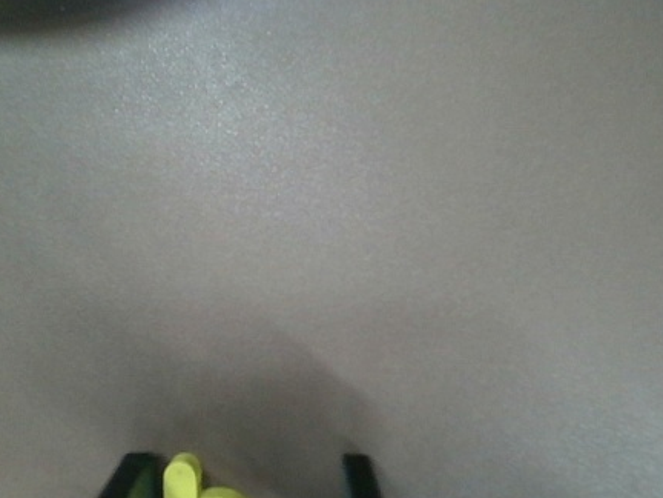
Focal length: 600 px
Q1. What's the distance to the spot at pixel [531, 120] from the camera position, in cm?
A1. approx. 15.7 centimetres

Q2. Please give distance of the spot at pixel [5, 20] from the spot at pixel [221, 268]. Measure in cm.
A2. approx. 8.8 centimetres

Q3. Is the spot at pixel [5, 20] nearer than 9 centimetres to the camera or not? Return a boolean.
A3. false

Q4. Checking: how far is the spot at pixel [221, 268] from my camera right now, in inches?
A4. approx. 6.1 inches

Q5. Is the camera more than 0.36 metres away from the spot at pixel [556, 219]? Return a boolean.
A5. false

